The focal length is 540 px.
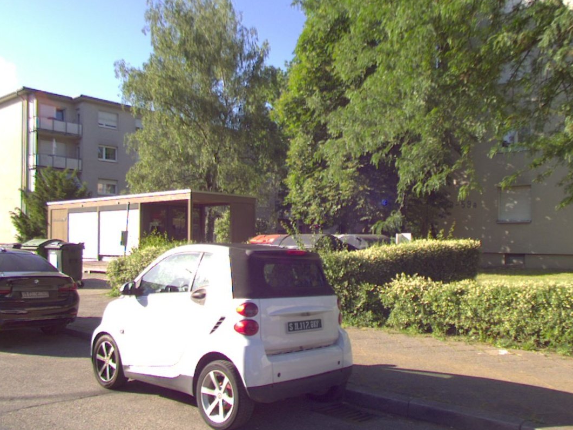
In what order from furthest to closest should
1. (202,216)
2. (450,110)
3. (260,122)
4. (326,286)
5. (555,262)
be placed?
(260,122) > (202,216) > (555,262) > (450,110) > (326,286)

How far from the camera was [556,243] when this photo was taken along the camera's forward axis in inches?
805

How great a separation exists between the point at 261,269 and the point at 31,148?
1554 inches

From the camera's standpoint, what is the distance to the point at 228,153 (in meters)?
28.0

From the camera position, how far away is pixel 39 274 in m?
8.17

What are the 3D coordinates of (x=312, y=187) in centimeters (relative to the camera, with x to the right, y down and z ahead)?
(101, -101, 2080)

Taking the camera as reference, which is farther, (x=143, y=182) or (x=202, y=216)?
(x=143, y=182)

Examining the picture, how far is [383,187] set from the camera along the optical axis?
760 inches

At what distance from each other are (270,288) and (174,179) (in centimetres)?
2491

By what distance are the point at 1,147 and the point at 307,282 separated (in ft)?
144

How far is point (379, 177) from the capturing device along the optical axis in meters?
19.8

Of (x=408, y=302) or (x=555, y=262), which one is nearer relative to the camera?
(x=408, y=302)

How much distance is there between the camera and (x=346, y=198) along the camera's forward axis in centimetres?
1957

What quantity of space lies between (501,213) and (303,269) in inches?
748

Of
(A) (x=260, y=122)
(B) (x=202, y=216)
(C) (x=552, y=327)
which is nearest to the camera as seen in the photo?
(C) (x=552, y=327)

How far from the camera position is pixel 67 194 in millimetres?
28958

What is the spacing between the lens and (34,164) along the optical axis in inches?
1530

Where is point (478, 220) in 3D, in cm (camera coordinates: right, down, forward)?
(798, 22, 2243)

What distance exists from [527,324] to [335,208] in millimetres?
13519

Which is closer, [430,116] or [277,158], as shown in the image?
[430,116]

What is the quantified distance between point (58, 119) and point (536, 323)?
137 ft

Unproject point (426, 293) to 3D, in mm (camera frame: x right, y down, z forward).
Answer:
(2138, 1153, 8192)

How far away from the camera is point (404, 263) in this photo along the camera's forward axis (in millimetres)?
10643
